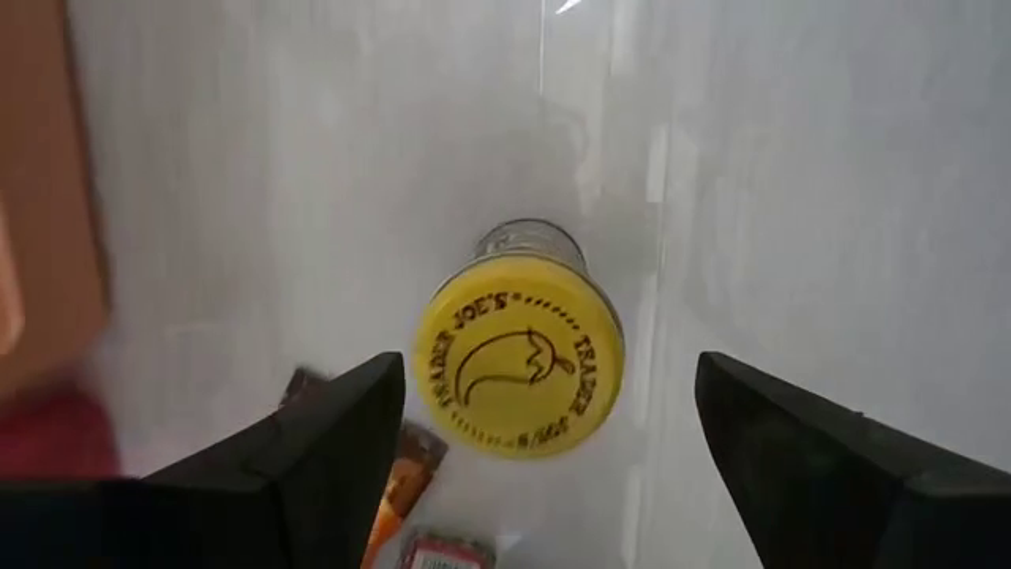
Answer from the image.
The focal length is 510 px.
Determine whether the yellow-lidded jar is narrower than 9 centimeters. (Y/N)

Y

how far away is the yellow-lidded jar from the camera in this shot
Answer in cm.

11.3

